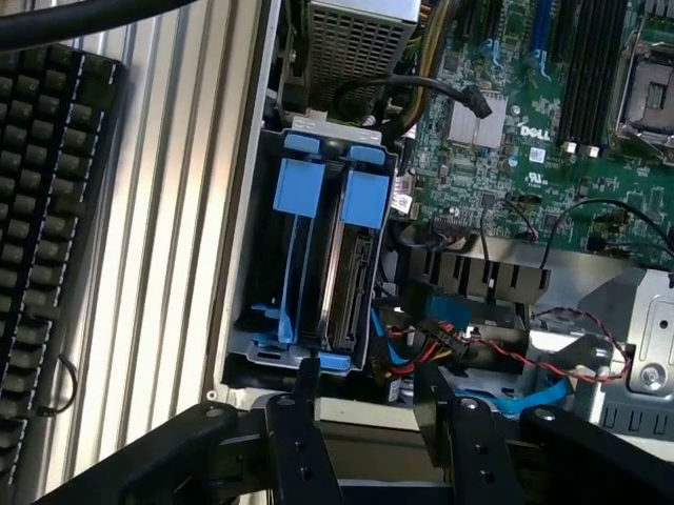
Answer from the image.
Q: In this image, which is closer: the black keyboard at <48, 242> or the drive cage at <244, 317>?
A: The drive cage
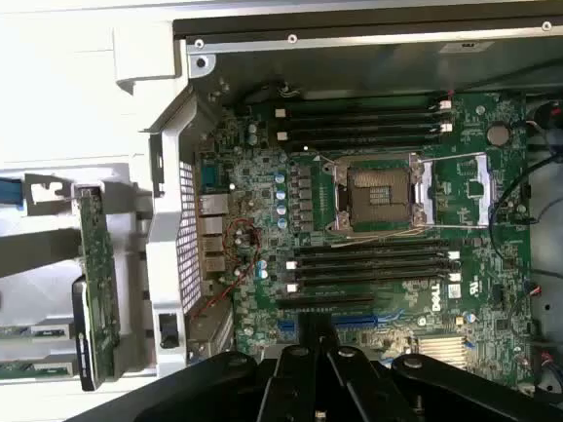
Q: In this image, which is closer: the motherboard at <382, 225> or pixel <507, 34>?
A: Pixel <507, 34>
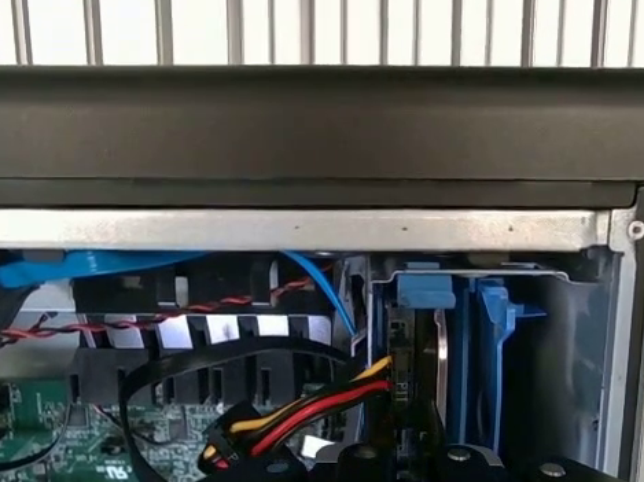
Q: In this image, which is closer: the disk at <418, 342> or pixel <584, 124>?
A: Pixel <584, 124>
